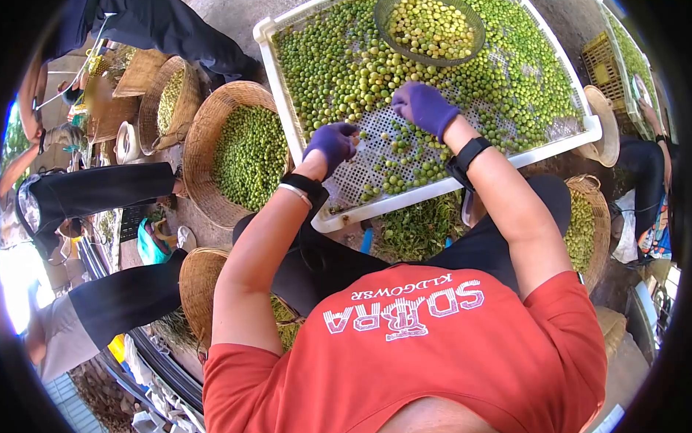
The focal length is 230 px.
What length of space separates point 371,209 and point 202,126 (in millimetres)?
840

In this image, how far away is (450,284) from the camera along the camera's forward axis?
0.759 feet

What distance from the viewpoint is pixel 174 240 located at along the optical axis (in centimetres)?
104.2

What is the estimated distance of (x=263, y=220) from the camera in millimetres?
307

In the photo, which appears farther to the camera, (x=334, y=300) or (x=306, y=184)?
(x=306, y=184)

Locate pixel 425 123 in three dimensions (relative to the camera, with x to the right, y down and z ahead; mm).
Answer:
(127, -148, 324)

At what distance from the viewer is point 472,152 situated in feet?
0.92

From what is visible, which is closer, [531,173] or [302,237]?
[302,237]

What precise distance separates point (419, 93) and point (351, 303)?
324 mm

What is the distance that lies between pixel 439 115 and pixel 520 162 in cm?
24.3

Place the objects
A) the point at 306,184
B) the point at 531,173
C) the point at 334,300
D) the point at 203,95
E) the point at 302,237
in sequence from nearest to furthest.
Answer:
the point at 334,300
the point at 306,184
the point at 302,237
the point at 531,173
the point at 203,95

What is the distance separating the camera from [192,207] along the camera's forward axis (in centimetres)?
102.0

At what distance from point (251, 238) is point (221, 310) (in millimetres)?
108

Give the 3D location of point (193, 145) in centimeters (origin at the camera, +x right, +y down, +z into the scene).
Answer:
(-66.7, -30.8, 78.7)

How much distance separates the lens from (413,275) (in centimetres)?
28.0

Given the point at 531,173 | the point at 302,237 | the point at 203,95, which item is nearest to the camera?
the point at 302,237

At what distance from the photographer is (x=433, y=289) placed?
0.24 m

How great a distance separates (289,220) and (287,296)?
21.7cm

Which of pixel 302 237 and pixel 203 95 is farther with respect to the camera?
pixel 203 95

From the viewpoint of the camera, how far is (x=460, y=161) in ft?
1.00

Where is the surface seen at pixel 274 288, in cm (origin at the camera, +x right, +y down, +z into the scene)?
(-15.3, 15.6, 45.4)

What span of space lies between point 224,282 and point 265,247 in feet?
0.25

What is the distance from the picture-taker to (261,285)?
0.30 meters
